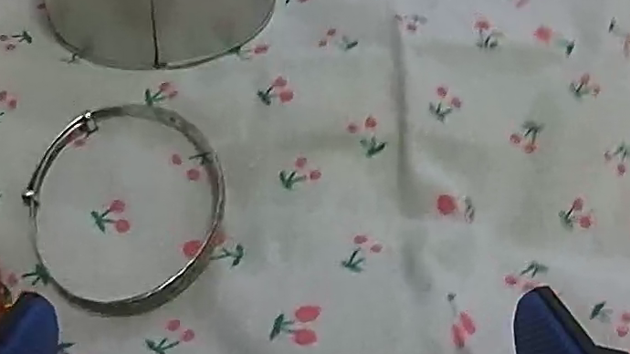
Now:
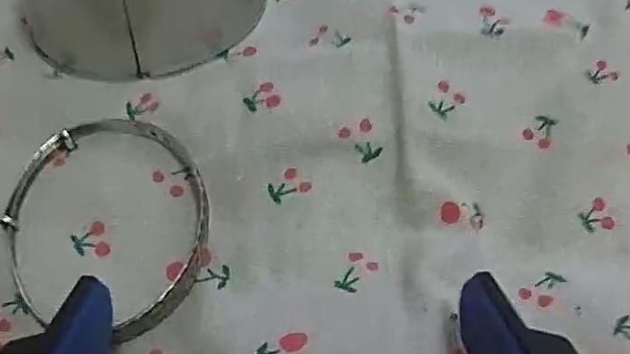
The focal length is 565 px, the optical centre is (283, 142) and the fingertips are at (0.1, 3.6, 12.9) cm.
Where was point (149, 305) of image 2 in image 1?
[168, 279]
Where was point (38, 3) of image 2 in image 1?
out of view
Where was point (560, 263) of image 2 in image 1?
[543, 254]
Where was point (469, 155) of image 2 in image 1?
[464, 154]
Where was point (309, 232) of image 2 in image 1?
[317, 216]
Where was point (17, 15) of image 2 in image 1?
[35, 1]
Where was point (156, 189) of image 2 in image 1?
[174, 171]
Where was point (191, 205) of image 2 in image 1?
[207, 187]
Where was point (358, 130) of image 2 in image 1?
[364, 126]
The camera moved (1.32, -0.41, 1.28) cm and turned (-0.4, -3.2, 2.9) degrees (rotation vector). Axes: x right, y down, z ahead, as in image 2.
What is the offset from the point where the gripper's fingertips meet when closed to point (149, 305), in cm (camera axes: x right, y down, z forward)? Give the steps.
Same point in image 1: (168, 279)
Lens distortion: small
Without the rotation = (168, 279) rotated by (0.4, 3.2, -2.9) degrees = (208, 278)
Shift in x = 208 − 149 = 59 px
Pixels from centre = 208 − 283 = -75 px
Depth = (focal length × move right − pixels from centre × move ahead) / shift = (565 × 1.32 − (-75) × 1.28) / 59 = (745.8 − (-96)) / 59 = 841.8 / 59 = 14.3 cm
Right of the camera ≈ -3.6 cm
Down from the camera ≈ 4.3 cm
Offset = (right, down, depth) − fingertips = (-3.6, 4.3, 14.3) − (0.1, 3.6, 12.9) = (-3.7, 0.7, 1.4) cm
Between the fingers? maybe
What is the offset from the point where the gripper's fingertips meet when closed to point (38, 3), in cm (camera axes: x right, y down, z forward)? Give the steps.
Same point in image 1: out of view, so can't triangulate
Depth by eye ≈ 17.7 cm
Right of the camera ≈ -8.4 cm
Down from the camera ≈ -4.8 cm
Offset = (right, down, depth) − fingertips = (-8.4, -4.8, 17.7) − (0.1, 3.6, 12.9) = (-8.5, -8.4, 4.8) cm
Between the fingers? no
